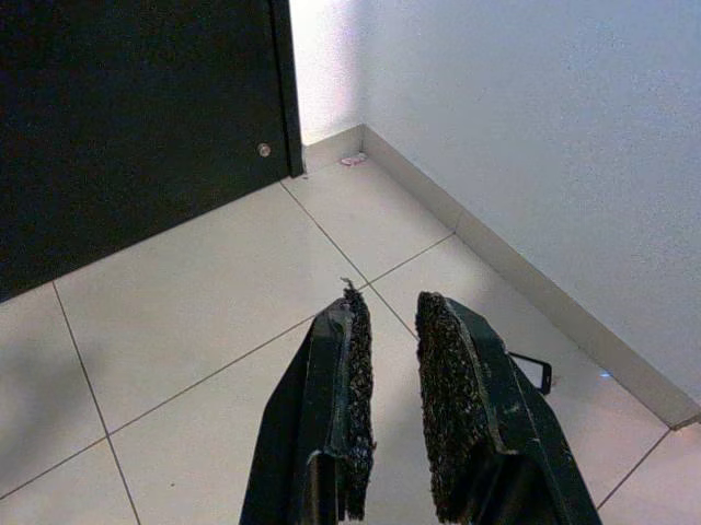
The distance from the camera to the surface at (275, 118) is 42 inches.
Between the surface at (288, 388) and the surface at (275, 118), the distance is 42 inches.
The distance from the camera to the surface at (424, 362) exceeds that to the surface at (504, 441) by 2 inches.
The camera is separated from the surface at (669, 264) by 27 inches.
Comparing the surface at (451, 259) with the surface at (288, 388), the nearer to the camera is the surface at (288, 388).
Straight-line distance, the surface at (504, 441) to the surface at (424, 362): 2 inches.
